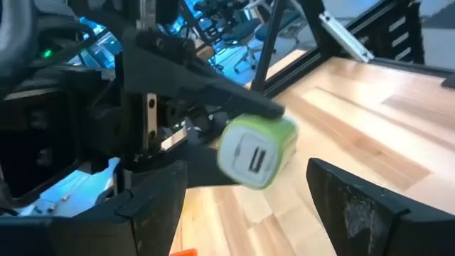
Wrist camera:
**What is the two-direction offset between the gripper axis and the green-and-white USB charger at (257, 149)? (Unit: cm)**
Right 0.2 centimetres and up 1.4 centimetres

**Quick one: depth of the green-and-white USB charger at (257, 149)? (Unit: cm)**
9.8 centimetres

